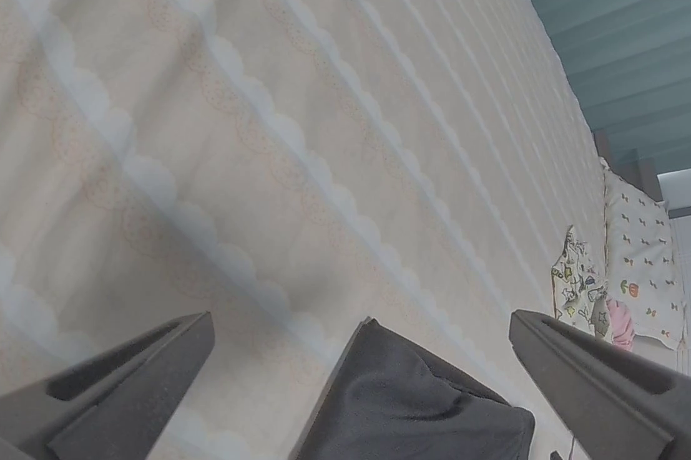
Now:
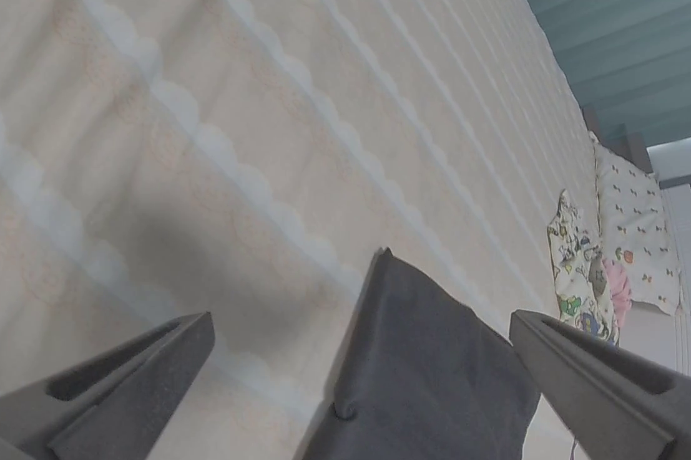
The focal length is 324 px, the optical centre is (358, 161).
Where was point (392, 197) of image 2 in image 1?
[387, 262]
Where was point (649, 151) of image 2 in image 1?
[660, 178]
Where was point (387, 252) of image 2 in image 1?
[372, 322]
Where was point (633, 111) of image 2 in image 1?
[645, 136]
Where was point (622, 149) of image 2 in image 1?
[632, 176]
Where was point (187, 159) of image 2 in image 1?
[163, 243]
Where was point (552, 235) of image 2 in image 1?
[556, 277]
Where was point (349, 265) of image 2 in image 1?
[335, 339]
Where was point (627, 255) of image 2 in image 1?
[632, 289]
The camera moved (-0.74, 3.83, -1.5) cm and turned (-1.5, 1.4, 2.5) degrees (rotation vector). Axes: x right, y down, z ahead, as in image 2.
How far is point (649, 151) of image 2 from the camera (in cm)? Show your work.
Match in image 1: (660, 178)
Lens distortion: too large to triangulate
Estimated depth ≈ 140.0 cm
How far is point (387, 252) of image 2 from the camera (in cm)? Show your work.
Match in image 1: (372, 322)
Lens distortion: too large to triangulate
Estimated depth ≈ 20.9 cm
